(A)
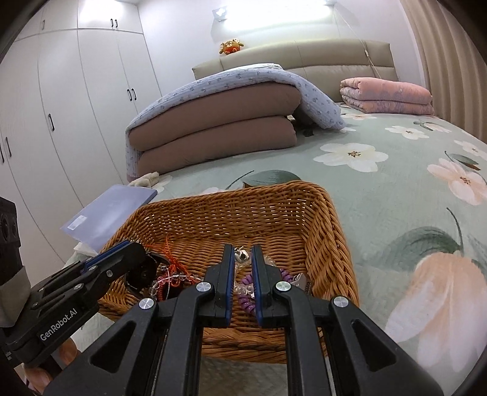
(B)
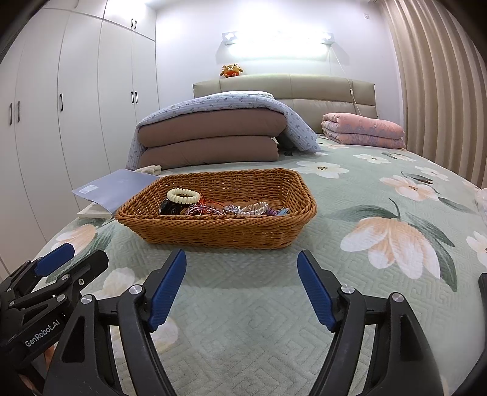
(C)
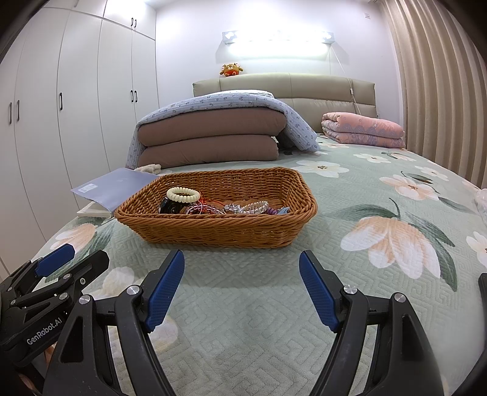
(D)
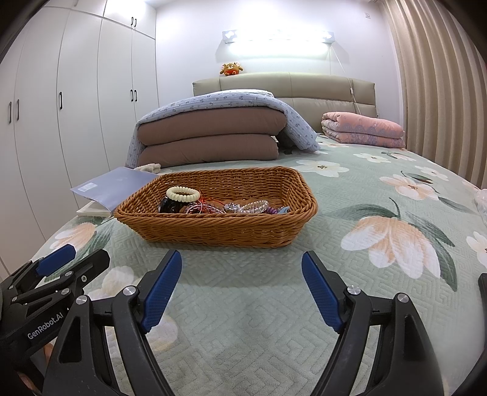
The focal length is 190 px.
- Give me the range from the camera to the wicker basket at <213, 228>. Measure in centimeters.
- Roughly 21.9 cm from the viewpoint.
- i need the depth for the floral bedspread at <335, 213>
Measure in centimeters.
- Depth: 30.2 cm.
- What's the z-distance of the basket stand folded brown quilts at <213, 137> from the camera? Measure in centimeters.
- It's about 69.4 cm away.
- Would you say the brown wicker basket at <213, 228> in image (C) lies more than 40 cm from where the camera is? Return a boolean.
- False
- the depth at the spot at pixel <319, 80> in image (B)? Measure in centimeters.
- Somewhere near 139.0 cm.
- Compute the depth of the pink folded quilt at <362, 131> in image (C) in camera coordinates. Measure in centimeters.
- The pink folded quilt at <362, 131> in image (C) sits about 102.8 cm away.
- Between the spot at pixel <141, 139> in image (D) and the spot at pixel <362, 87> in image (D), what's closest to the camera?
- The spot at pixel <141, 139> in image (D) is nearer the lens.
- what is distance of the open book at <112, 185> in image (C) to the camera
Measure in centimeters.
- Maybe 44.4 cm.
